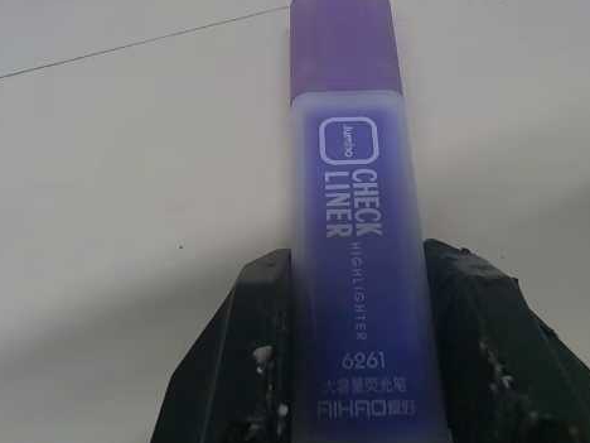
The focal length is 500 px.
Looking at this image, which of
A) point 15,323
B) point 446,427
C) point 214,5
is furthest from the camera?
point 214,5

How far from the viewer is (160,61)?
5.86 inches

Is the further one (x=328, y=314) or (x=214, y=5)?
(x=214, y=5)

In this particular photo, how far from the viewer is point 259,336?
0.220 ft

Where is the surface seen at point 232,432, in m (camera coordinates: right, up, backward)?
(-0.007, -0.024, -0.058)

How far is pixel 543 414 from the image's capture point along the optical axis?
55mm

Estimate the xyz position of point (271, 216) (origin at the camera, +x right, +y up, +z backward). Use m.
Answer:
(-0.005, 0.001, -0.120)

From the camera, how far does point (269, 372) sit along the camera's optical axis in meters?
0.06

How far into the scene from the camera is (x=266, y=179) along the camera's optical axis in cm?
12.4

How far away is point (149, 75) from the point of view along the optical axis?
146mm

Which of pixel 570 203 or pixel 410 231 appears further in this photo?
pixel 570 203

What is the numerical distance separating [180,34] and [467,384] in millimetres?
131

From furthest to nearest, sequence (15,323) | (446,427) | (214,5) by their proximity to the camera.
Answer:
1. (214,5)
2. (15,323)
3. (446,427)

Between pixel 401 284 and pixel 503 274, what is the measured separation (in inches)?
0.67

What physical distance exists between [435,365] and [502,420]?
2.0cm

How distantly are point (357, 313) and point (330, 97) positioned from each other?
46 millimetres

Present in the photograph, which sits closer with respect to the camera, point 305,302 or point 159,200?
point 305,302

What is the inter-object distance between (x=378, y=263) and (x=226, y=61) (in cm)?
8.8

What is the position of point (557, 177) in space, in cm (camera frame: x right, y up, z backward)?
(6.2, 1.1, -11.6)

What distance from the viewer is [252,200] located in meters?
0.12

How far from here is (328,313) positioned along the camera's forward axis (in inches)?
3.27

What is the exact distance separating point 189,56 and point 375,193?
8.4 centimetres

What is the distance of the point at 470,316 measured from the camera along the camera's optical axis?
0.07 m
